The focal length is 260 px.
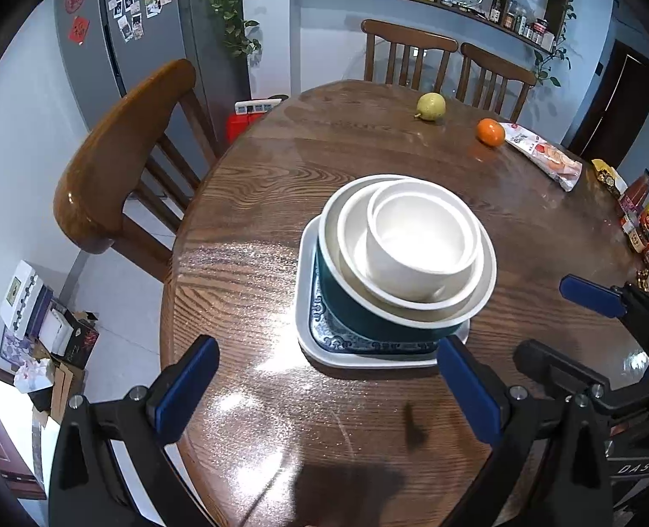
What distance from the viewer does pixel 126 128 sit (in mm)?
233

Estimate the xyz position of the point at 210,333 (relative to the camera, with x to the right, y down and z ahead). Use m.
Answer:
(-0.101, 0.062, 0.210)

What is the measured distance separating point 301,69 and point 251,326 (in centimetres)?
147.2

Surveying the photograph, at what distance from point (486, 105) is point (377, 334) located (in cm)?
139.1

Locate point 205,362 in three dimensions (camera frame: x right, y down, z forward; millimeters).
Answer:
(-49, 40, 93)

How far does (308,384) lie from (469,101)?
1444 millimetres

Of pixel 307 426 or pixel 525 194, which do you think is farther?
pixel 525 194

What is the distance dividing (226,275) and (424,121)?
445mm

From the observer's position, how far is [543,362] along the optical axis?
0.079 meters

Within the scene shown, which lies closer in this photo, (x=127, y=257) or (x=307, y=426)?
(x=307, y=426)

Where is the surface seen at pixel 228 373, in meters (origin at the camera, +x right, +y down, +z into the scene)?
(-0.080, 0.091, 0.192)

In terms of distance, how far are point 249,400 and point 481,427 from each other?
172 mm

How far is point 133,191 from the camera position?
0.257 m

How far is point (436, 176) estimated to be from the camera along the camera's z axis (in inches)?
12.98

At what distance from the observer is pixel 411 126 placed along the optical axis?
0.408 m

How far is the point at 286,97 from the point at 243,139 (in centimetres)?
101.8

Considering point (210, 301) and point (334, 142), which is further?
point (334, 142)

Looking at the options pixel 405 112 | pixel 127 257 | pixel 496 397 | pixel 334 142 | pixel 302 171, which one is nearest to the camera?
pixel 496 397

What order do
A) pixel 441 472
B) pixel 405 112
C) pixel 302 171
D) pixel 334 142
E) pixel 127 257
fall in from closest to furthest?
pixel 441 472, pixel 127 257, pixel 302 171, pixel 334 142, pixel 405 112

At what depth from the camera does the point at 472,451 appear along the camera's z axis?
0.154 meters

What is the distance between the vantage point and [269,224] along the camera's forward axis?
27.4 cm

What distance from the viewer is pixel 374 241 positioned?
15.9 cm

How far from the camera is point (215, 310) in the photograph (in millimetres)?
221
